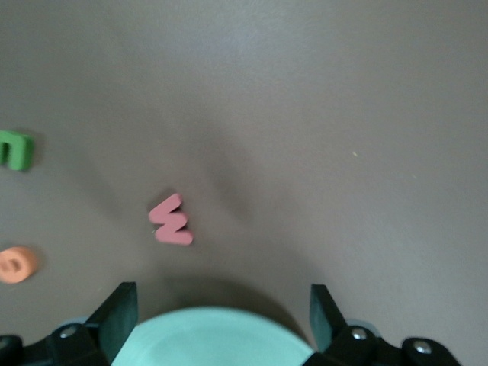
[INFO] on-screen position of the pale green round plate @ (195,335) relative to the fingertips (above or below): Below
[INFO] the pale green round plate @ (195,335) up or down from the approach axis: Down
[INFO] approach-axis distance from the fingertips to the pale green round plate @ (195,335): 5.1 centimeters
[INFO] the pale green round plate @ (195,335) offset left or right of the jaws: Left 2.7 centimeters
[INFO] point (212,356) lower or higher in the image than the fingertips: Lower
